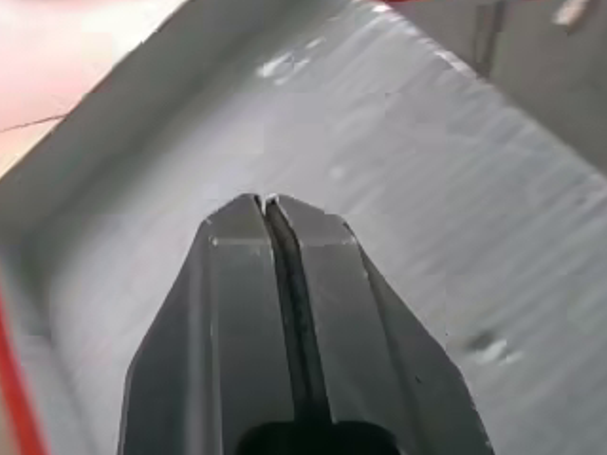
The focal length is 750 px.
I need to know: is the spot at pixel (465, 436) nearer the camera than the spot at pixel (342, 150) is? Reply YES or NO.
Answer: YES
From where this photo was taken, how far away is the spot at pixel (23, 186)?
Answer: The distance from the camera to the spot at pixel (23, 186) comes out to 221 millimetres.
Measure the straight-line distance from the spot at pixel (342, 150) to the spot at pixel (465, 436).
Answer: The distance separating the spot at pixel (342, 150) and the spot at pixel (465, 436) is roughly 122 millimetres.
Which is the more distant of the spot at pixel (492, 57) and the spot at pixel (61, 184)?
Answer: Depth comparison of the spot at pixel (492, 57) and the spot at pixel (61, 184): the farther is the spot at pixel (492, 57).
